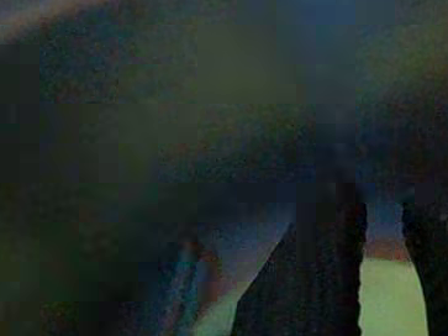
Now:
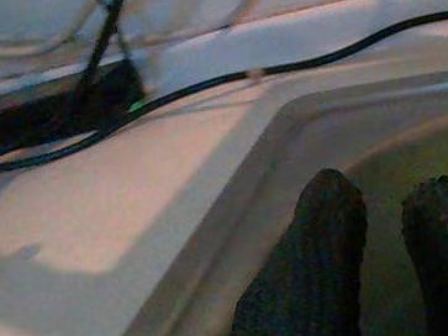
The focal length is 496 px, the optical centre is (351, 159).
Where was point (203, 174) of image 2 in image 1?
out of view
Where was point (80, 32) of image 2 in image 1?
out of view
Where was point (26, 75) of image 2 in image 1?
out of view
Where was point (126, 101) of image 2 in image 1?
out of view
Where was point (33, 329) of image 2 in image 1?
out of view
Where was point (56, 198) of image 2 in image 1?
out of view
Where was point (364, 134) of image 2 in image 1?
out of view
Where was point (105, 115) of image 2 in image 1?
out of view
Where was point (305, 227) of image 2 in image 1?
on the gripper
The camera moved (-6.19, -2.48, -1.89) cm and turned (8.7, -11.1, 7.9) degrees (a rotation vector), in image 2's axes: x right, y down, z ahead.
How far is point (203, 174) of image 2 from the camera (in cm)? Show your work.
In image 1: out of view, so can't triangulate
Estimated depth ~ 25.8 cm
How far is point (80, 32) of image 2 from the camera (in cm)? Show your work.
In image 1: out of view, so can't triangulate
Estimated depth ~ 37.0 cm
